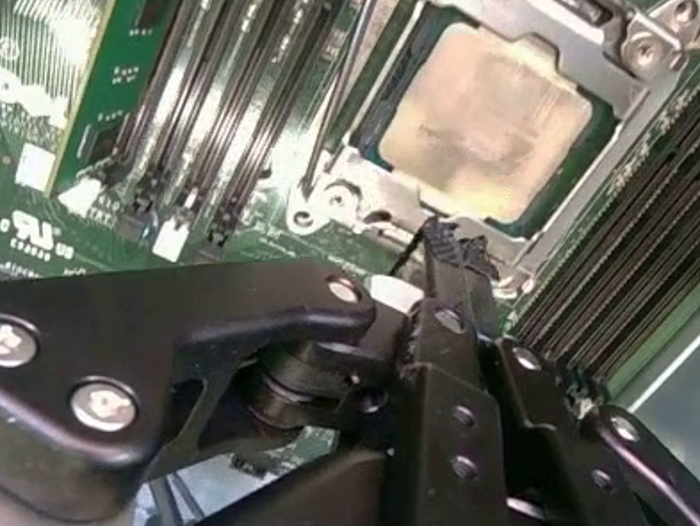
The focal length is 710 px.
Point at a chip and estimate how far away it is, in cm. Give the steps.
Position in the image: (488, 122)
Edges: (432, 203), (539, 43)
Size in the image = √((539 - 432)² + (203 - 43)²) = 192 px
Actual size ≈ 4.7 cm
Distance = focal length × actual size / size in the image = 710 × 4.7 / 192 = 17.4 cm
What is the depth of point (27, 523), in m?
0.065
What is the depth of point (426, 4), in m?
0.161
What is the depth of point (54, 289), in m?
0.079
